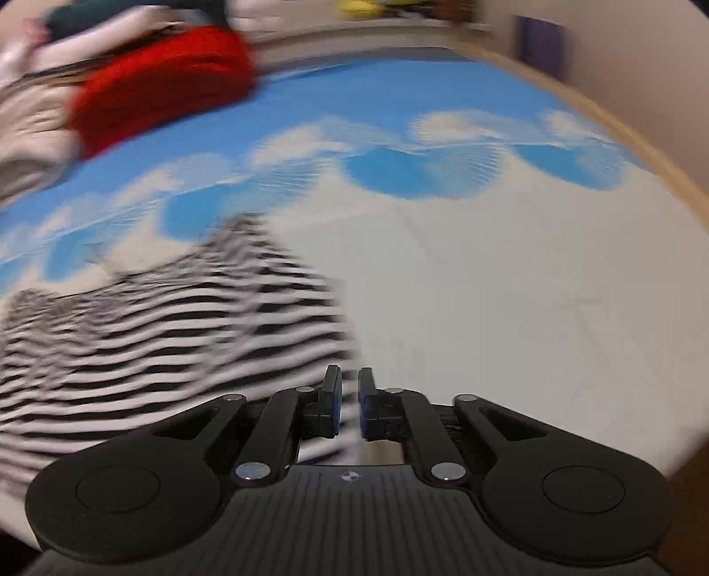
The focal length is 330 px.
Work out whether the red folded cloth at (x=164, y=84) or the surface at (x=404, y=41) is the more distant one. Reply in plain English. Looks like the surface at (x=404, y=41).
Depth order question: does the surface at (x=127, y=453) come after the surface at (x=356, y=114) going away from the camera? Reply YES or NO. NO.
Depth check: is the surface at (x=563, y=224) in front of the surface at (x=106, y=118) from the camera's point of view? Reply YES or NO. YES.
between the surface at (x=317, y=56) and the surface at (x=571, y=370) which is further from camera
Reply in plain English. The surface at (x=317, y=56) is deeper.
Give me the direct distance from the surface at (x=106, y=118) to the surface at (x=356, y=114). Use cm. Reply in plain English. Roughly 72 cm in a straight line.
